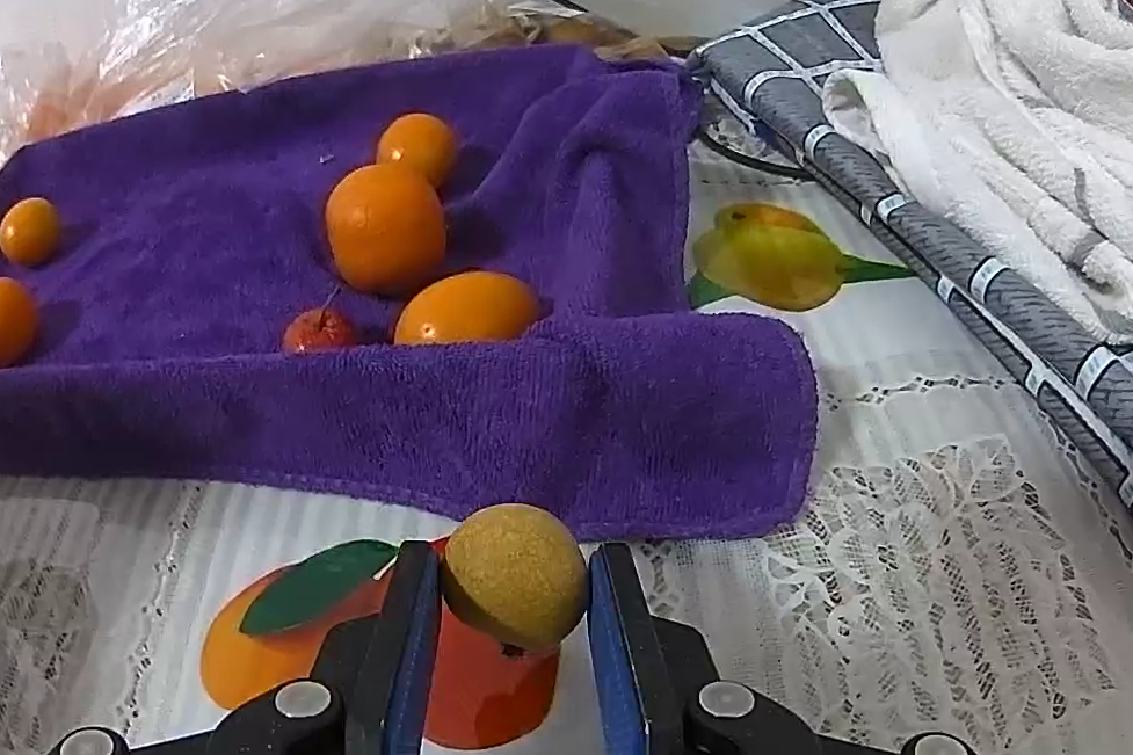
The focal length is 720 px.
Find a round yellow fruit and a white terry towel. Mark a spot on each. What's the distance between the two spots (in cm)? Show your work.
Round yellow fruit: pixel (515, 579), depth ≈ 11.2 cm
White terry towel: pixel (1089, 139), depth ≈ 15.0 cm
Difference across the image ≈ 19.7 cm
Depth difference = 15.0 - 11.2 = 3.8 cm
Total distance = sqrt(difference across the image^2 + depth difference^2) = sqrt(19.7^2 + 3.8^2) = 20.1 cm
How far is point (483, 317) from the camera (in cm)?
17.7
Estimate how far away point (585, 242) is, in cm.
18.7
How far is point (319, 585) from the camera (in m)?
0.16
